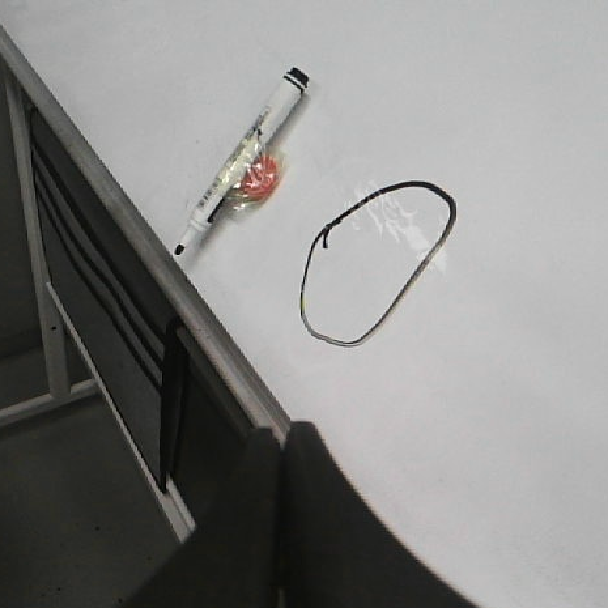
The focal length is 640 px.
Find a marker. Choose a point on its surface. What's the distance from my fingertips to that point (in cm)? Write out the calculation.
Where the fingertips would meet: at (288, 473), depth ≈ 11.7 cm
Marker: at (289, 90), depth ≈ 39.2 cm
Ahead = object depth − fingertip depth = 39.2 − 11.7 = 27.5 cm
Right of the fingertips ≈ 0.2 cm
Down from the fingertips ≈ -16.0 cm
Total distance = √(ahead² + right² + down²) = √(27.5² + 0.2² + (-16.0)²) = 31.8 cm
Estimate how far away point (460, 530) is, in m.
0.293
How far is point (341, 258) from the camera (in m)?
0.361
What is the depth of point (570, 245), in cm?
28.9
